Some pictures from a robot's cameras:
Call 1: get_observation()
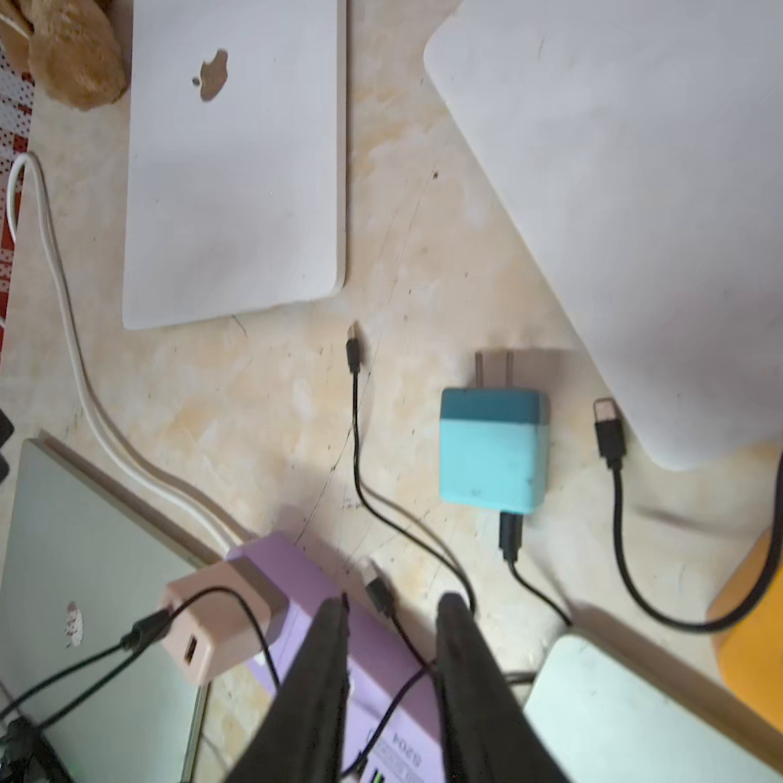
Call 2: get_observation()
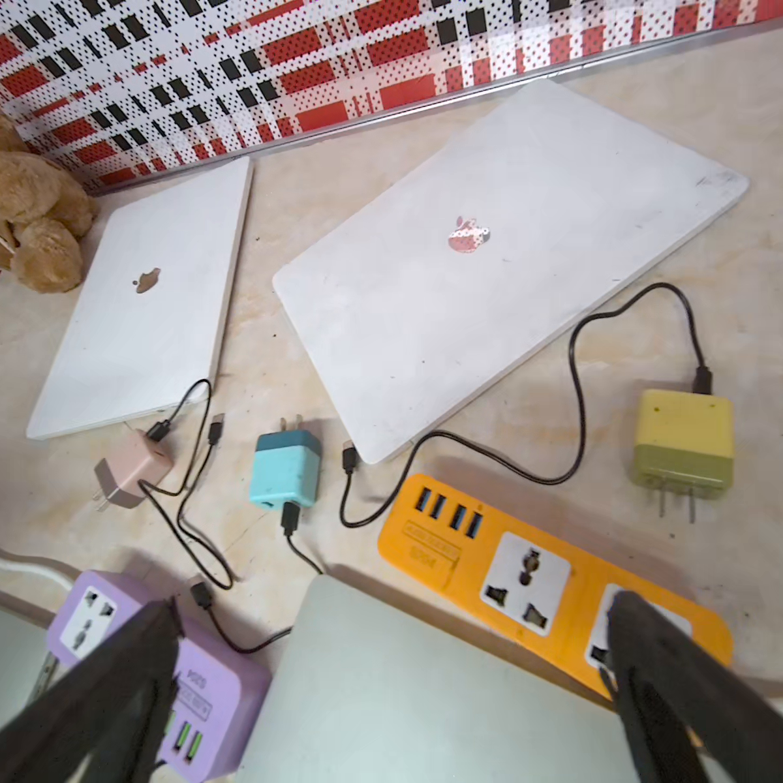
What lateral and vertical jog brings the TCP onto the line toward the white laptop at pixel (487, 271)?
right: 7 cm, up: 1 cm
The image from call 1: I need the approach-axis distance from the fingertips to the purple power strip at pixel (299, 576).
about 10 cm
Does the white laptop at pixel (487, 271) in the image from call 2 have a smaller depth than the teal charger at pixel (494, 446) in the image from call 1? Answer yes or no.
no
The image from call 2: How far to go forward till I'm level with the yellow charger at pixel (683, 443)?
about 13 cm
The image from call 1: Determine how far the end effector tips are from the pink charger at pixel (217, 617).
about 13 cm
